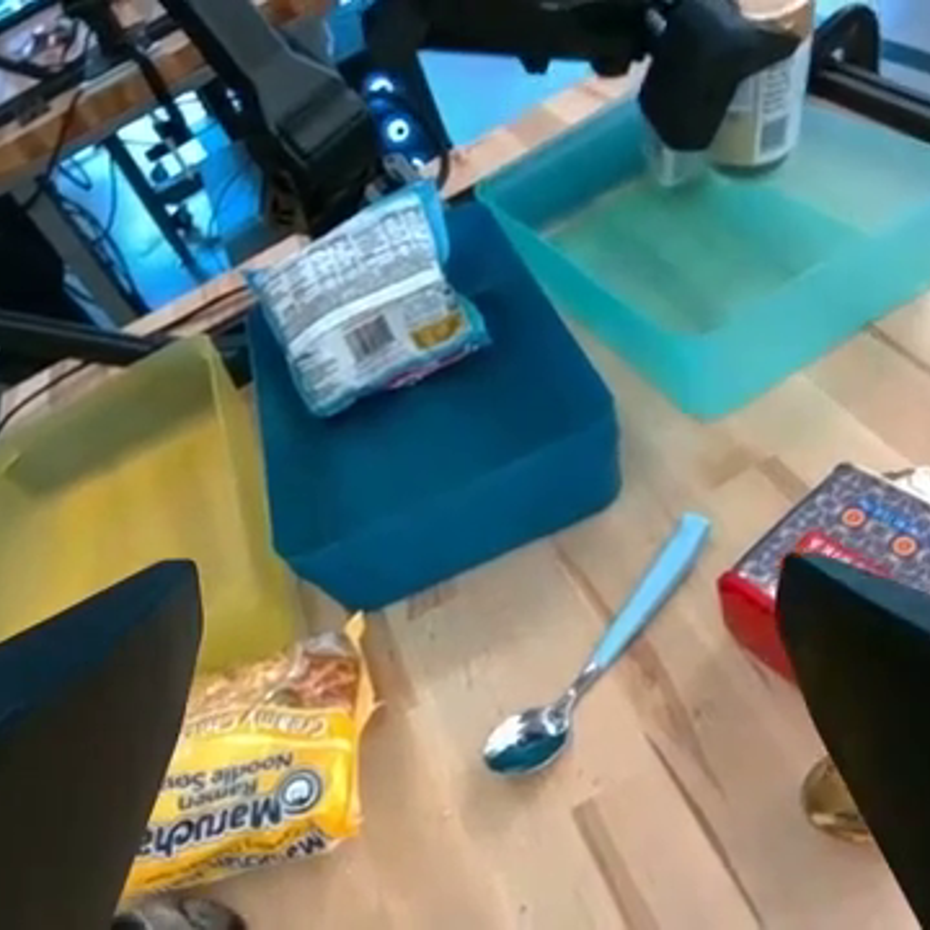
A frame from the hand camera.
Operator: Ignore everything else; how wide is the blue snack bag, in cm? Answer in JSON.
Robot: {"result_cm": 11.4}
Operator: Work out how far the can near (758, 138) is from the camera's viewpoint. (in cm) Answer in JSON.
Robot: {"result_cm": 49.6}
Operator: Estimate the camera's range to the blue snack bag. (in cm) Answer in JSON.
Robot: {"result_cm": 54.3}
